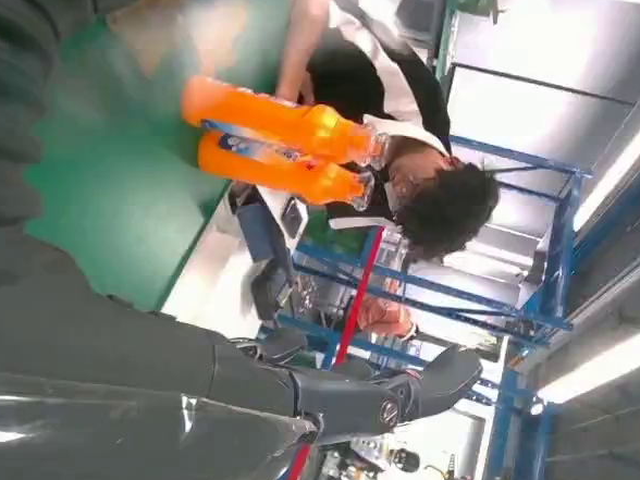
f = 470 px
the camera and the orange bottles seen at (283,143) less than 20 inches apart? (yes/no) no
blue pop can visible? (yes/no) no
